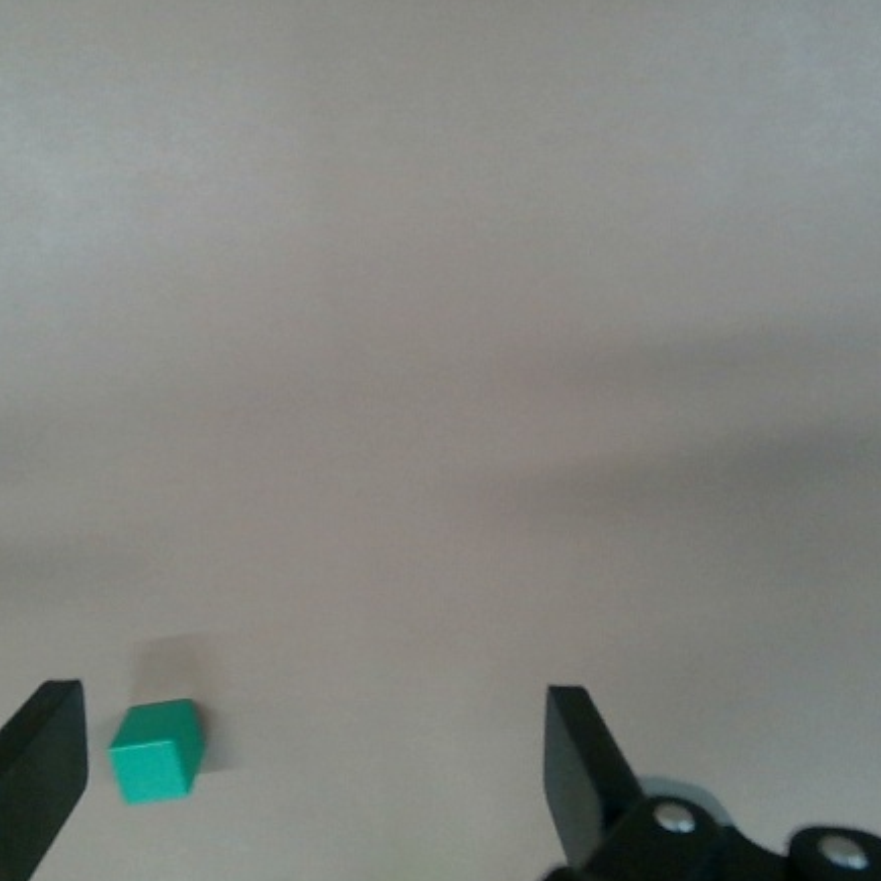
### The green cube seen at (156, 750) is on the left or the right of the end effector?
left

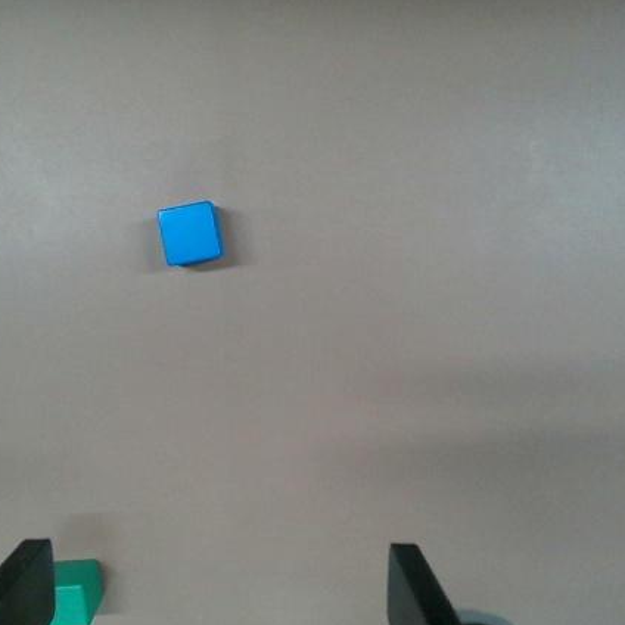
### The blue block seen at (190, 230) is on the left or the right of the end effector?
left

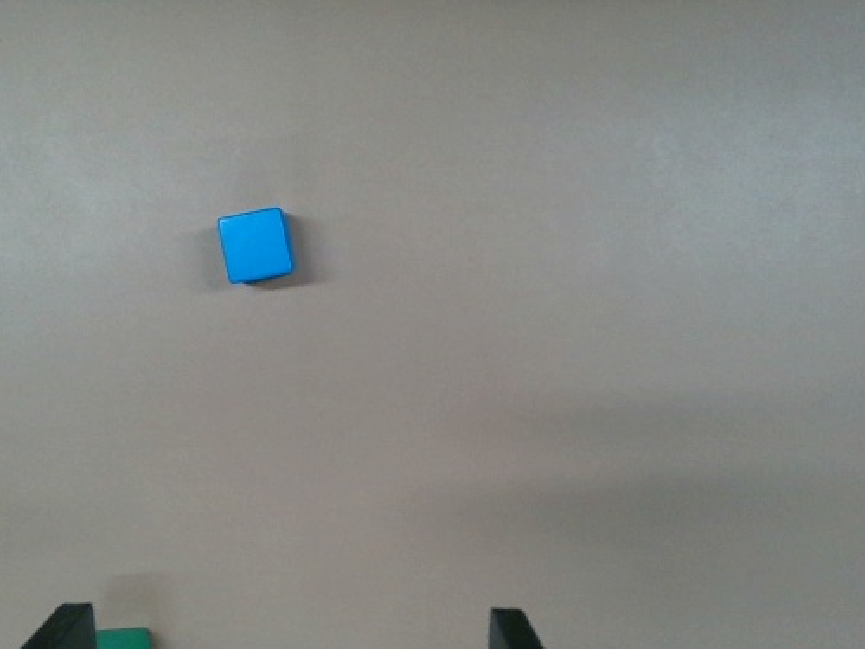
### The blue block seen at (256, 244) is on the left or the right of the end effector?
left

